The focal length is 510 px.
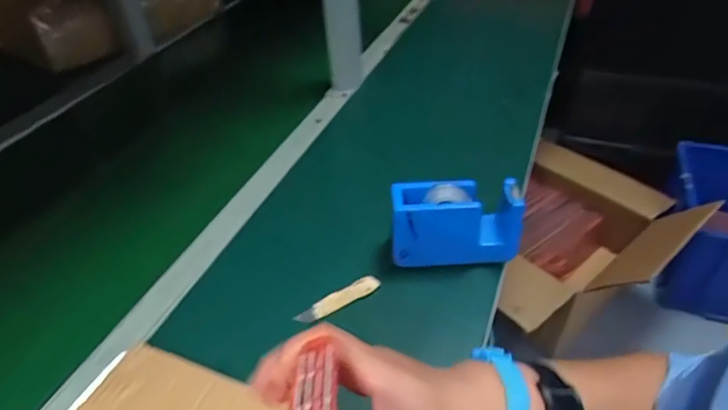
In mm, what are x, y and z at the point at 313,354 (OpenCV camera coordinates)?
(-29, 86, 293)

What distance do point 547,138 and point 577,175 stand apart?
0.185m

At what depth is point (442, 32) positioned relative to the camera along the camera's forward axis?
1113mm

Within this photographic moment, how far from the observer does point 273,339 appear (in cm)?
78.0

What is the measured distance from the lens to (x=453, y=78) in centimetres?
132.2

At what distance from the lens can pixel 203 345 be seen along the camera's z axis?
2.551ft

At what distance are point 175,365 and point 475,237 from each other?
309 millimetres

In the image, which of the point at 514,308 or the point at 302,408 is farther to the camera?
the point at 514,308

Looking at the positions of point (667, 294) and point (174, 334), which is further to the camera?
point (667, 294)

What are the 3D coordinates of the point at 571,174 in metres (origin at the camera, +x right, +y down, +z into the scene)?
(0.603, -0.089, 1.476)

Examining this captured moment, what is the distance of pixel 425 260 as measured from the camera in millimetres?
528

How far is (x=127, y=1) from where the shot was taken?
0.957m

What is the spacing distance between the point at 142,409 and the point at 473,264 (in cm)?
34.1

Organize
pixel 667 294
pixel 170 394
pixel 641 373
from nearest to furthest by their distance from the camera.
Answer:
pixel 641 373 < pixel 170 394 < pixel 667 294

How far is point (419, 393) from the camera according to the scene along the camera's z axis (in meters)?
0.314

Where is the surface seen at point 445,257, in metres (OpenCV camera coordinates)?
(0.085, 0.054, 0.528)

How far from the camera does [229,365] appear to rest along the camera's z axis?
2.558ft

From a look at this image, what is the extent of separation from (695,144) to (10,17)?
1.735 m

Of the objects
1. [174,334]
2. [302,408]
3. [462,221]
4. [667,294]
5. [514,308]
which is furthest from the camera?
[667,294]

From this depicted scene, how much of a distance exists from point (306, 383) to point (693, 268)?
129.0 cm

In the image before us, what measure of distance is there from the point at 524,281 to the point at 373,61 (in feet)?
1.905

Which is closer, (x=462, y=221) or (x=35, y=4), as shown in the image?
(x=462, y=221)

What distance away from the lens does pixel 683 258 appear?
1.246 m
